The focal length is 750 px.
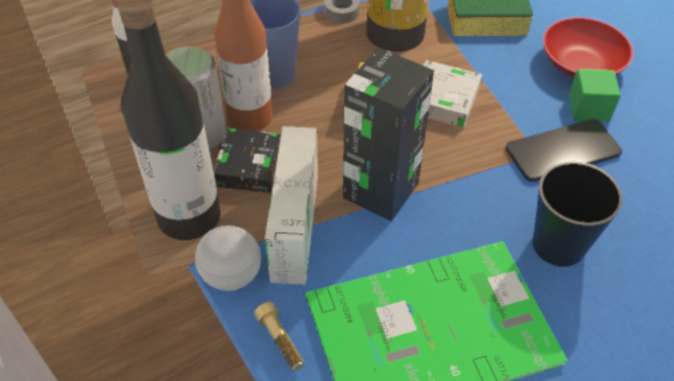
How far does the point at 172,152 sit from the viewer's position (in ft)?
2.528

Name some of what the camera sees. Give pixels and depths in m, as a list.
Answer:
- ball (227,258): 0.791 m
- bottle (242,51): 0.895 m
- block (594,94): 0.979 m

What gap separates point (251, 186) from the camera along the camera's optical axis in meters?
0.925

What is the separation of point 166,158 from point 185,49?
19.3cm

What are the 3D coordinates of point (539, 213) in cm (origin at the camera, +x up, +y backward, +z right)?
(-2.5, -82.4, 22.5)

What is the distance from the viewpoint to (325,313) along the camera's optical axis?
80.9cm

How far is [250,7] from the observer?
0.881 metres

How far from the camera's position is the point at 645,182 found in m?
0.947

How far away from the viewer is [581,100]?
0.988 m

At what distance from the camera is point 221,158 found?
36.72 inches

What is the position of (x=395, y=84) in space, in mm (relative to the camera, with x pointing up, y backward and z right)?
(110, -784, 61)

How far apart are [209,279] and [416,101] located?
0.952 feet

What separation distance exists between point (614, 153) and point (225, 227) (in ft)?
1.689

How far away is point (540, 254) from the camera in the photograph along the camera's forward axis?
2.837 ft

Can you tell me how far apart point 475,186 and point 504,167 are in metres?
0.052
